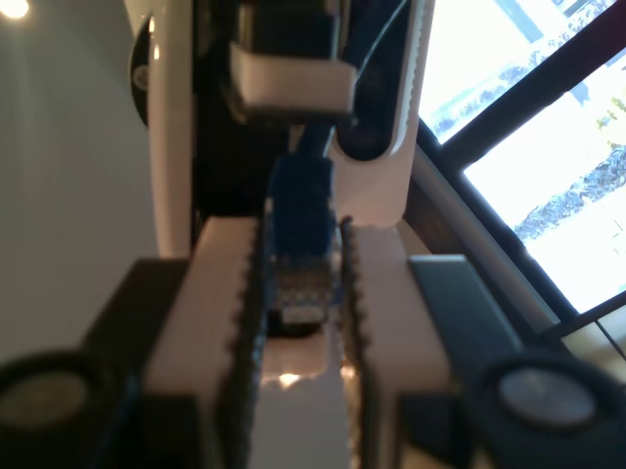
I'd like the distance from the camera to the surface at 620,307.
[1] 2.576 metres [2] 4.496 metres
[1] 2.576 metres
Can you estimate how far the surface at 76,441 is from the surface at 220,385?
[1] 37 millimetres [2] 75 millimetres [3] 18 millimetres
[3] 18 millimetres
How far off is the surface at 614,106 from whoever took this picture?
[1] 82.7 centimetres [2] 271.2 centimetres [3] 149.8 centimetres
[2] 271.2 centimetres
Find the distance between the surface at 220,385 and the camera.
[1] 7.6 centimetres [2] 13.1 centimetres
[1] 7.6 centimetres
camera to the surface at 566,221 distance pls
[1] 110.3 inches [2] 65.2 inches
[1] 110.3 inches
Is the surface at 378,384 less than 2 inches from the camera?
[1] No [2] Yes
[1] No
